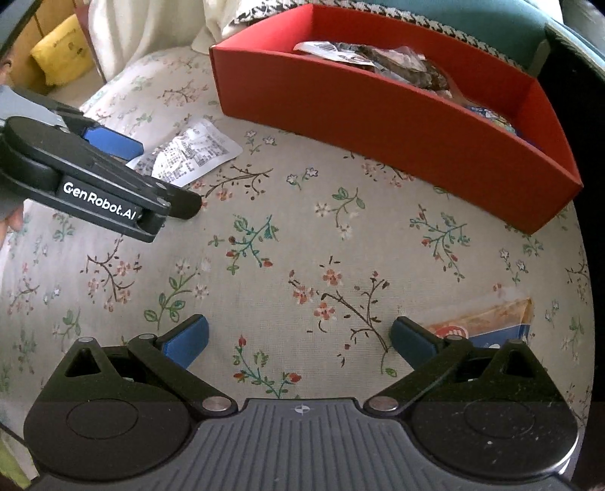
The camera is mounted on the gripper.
The distance between the lens and the point at (146, 98) is 242mm.
Looking at the point at (472, 101) and the point at (332, 329), the one further back is the point at (472, 101).
From the viewpoint of this photo, the point at (400, 253) is 166mm away.
